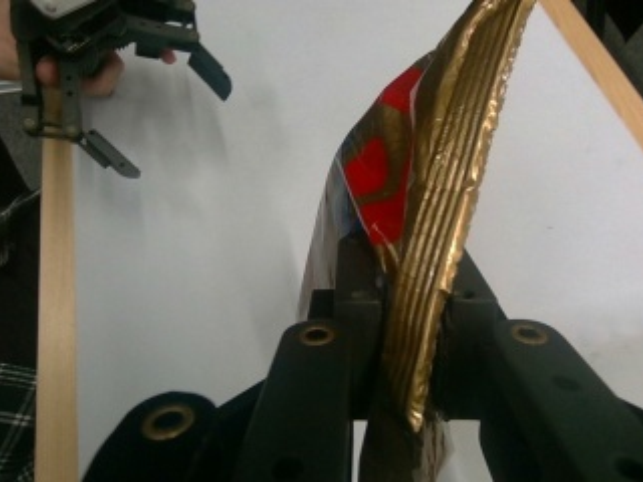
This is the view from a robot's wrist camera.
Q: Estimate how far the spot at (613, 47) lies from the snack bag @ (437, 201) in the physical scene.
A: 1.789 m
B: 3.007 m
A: A
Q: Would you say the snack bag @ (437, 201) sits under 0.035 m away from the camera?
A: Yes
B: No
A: B
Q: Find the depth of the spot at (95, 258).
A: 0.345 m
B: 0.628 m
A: A
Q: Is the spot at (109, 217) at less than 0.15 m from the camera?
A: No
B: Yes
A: A
